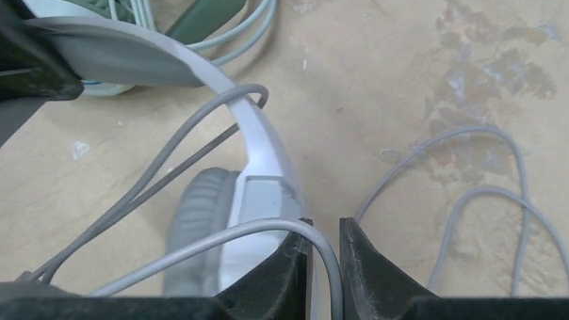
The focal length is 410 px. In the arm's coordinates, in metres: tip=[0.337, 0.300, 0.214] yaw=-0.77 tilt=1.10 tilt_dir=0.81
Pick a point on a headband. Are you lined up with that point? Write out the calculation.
Headband: pixel (258, 138)
Going straight down, the gripper lands at: (329, 250)
Offset right in the image ≈ -0.029 m
Offset up in the image ≈ 0.037 m
Image right, in the arm's axes = (cos(yaw), sin(yaw)) = (cos(-0.77), sin(-0.77)) = (0.718, -0.696)
Image up, in the arm's axes = (-sin(yaw), cos(yaw)) = (0.696, 0.718)
Move = offset right × image right + offset up × image up = -0.029 × (0.718, -0.696) + 0.037 × (0.696, 0.718) = (0.005, 0.047) m
Goal = tip + move = (0.337, 0.300) + (0.005, 0.047) = (0.342, 0.347) m
Distance to move = √(0.005² + 0.047²) = 0.047 m
Lined up (within 0.02 m)? 0.047 ≥ 0.02, so no
